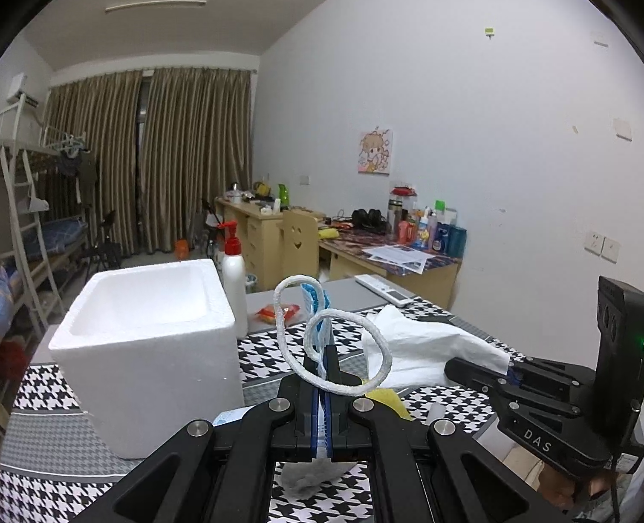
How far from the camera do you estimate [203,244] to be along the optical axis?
3239mm

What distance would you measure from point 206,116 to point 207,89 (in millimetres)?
441

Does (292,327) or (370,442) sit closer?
(370,442)

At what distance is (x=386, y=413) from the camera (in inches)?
2.81

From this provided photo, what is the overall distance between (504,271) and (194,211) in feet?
12.116

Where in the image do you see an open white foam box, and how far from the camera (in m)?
(147, 346), 0.157 m

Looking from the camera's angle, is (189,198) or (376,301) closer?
(376,301)

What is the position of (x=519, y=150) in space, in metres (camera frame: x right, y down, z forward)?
(0.889, -0.530, 0.860)

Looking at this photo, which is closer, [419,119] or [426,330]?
[426,330]

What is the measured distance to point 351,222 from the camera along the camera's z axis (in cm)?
158.9

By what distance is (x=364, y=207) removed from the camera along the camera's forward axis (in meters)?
1.795

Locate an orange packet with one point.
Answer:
(289,312)

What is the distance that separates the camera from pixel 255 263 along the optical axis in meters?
2.153

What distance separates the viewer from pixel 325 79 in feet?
6.434

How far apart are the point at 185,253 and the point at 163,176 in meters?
1.164

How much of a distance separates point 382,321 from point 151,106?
4057mm

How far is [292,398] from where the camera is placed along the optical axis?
0.269 feet

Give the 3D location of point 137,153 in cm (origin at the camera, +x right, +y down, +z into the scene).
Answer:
(-259.5, -161.0, 281.5)

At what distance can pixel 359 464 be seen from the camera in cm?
22.0
